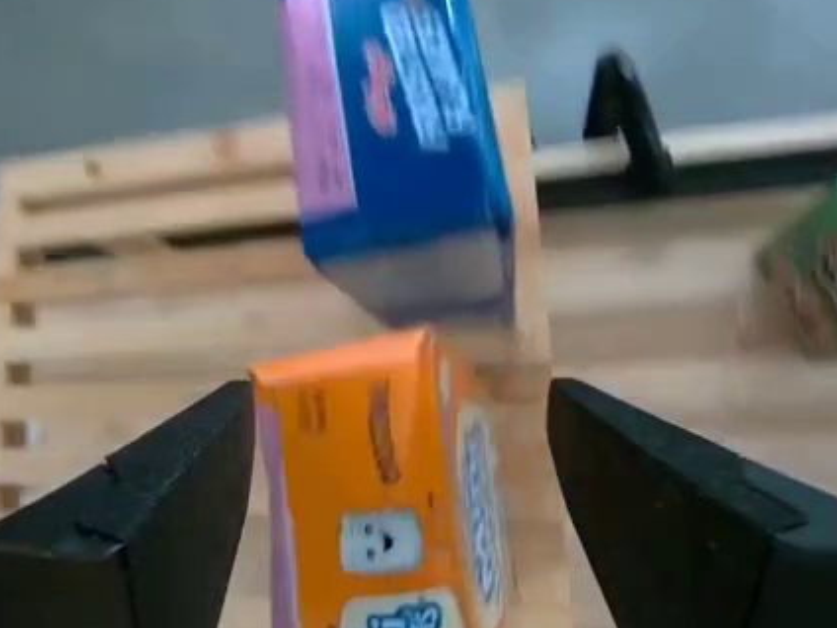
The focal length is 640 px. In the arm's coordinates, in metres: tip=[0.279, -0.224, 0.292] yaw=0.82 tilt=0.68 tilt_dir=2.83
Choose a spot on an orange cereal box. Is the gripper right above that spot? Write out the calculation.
Orange cereal box: at (383, 472)
Where the gripper would land: (410, 403)
Gap right in the image ~ -0.004 m
Gap up in the image ~ -0.012 m
Image right, in the arm's axes = (cos(yaw), sin(yaw)) = (cos(0.82), sin(0.82)) = (0.682, 0.731)
Image up, in the arm's axes = (-sin(yaw), cos(yaw)) = (-0.731, 0.682)
Move = gap right * image right + gap up * image up = -0.004 * (0.682, 0.731) + (-0.012) * (-0.731, 0.682) = (0.006, -0.011) m
New position = tip + move = (0.279, -0.224) + (0.006, -0.011) = (0.285, -0.235) m
Distance to move = sqrt(0.006**2 + (-0.011)**2) = 0.013 m
Lined up (within 0.02 m)? 0.013 < 0.02, so yes
